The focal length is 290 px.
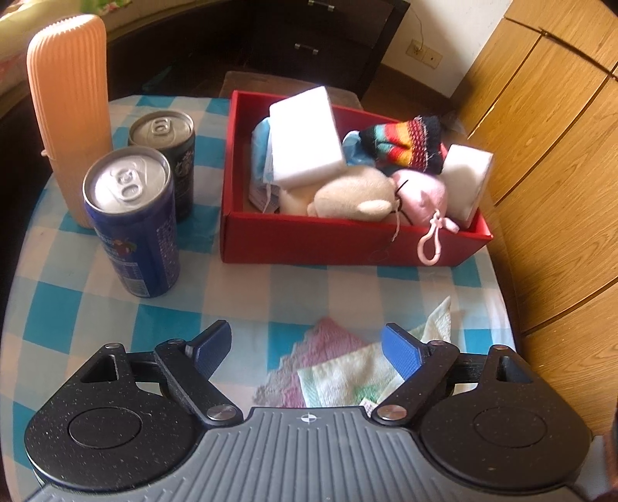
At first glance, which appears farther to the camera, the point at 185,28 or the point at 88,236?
the point at 185,28

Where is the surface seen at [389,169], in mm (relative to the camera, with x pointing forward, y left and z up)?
(271, -81, 91)

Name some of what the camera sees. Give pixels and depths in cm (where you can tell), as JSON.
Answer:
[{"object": "dark can", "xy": [168, 152]}, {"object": "blue can", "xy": [131, 220], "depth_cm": 12.6}, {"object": "wooden cabinet", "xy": [552, 155]}, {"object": "red box", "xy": [348, 243], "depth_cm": 24.2}, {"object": "tall ribbed orange container", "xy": [72, 112]}, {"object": "towel", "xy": [348, 375], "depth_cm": 21.8}]

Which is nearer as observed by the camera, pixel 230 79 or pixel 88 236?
pixel 88 236

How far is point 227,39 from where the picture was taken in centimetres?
77.4

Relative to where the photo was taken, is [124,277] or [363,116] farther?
[363,116]

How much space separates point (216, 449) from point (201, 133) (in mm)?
353

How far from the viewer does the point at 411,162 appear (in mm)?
249

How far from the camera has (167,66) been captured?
55.4 cm

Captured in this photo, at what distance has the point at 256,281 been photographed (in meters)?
0.246

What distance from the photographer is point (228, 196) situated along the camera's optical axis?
198 mm

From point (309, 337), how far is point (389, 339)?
11.9 cm

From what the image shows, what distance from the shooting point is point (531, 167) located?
0.581m

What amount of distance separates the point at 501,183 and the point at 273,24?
0.933 meters

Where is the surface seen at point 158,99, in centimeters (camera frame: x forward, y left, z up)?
(33.0, 21.8, 23.4)

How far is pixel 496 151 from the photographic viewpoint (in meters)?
0.753

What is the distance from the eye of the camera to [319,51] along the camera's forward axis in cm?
83.8

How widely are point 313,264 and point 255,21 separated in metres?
1.014
